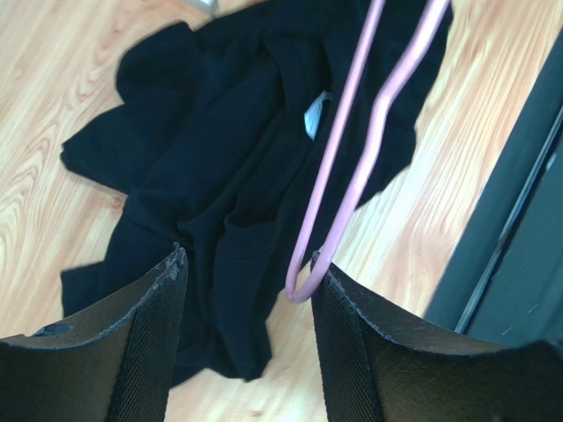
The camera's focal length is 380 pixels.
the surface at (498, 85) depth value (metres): 0.362
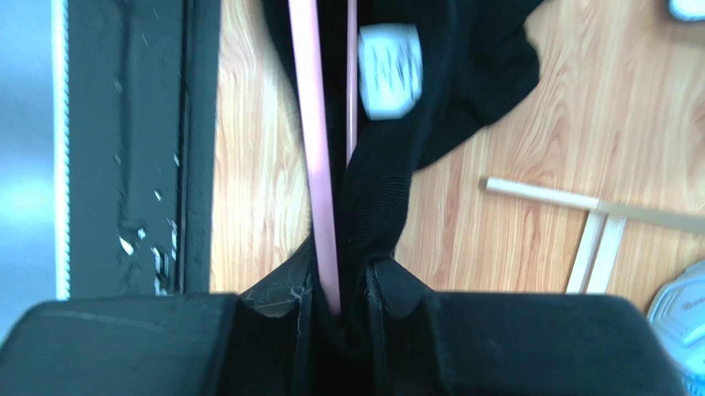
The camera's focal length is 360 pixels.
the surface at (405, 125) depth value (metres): 0.133
